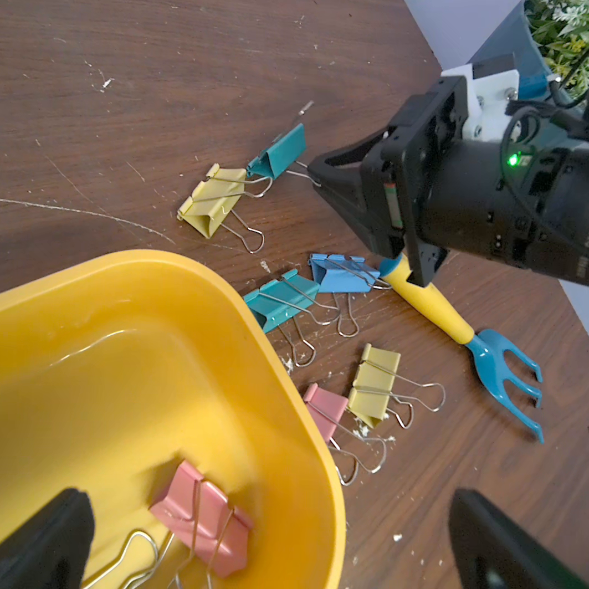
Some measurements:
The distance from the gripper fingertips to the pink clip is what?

4.4 inches.

